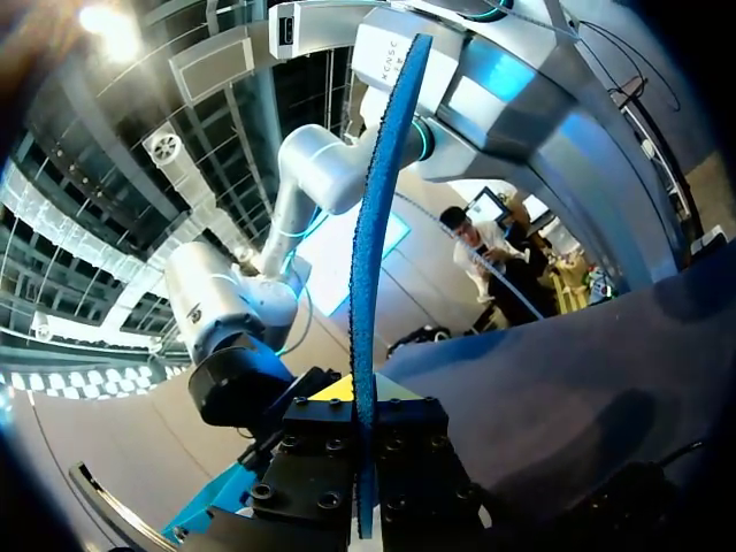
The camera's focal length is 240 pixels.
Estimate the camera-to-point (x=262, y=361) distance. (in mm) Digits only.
175

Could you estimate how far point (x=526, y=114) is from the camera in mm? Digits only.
267

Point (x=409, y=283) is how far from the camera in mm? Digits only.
2210

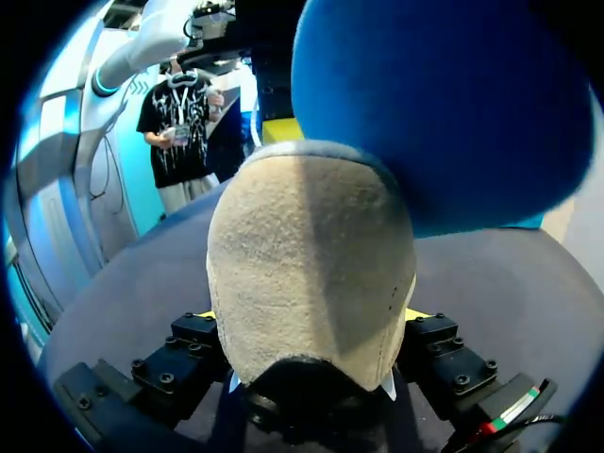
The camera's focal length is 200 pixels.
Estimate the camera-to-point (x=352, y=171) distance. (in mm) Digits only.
45

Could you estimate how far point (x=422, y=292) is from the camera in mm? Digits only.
165

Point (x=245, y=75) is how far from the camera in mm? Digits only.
1325

